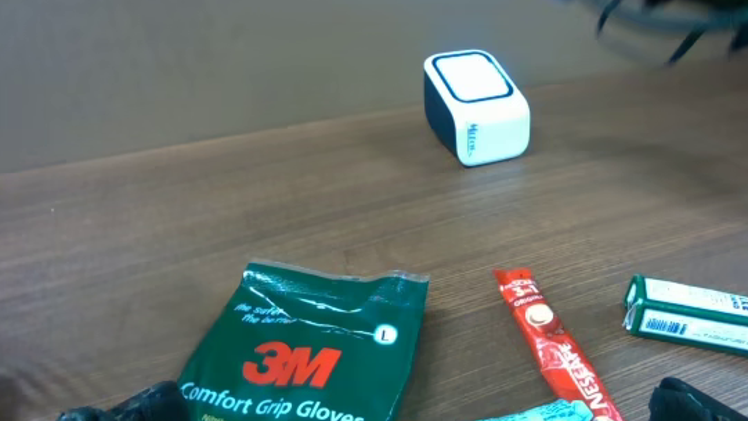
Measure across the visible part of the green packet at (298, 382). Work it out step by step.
Physical size ≈ 13.2 cm
Edges: (182, 376), (402, 389)
Size in pixels = √((402 − 182)² + (389 − 376)²) = 220 px
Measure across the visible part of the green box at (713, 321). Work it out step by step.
Physical size ≈ 3.6 cm
Edges: (708, 348), (719, 293)
Size in pixels = √((719 − 708)² + (348 − 293)²) = 56 px
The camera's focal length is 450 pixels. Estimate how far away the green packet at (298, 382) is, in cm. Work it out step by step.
Depth = focal length × physical size / size in pixels = 450 × 13.2 / 220 = 27.0 cm
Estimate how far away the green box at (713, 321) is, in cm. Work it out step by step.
Depth = focal length × physical size / size in pixels = 450 × 3.6 / 56 = 28.9 cm
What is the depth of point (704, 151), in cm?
50.8
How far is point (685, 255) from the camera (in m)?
0.367
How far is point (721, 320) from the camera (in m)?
0.276
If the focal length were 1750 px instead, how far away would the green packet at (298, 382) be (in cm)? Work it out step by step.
Depth = focal length × physical size / size in pixels = 1750 × 13.2 / 220 = 105.0 cm
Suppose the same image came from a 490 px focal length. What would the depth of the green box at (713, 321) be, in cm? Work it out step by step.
Depth = focal length × physical size / size in pixels = 490 × 3.6 / 56 = 31.5 cm
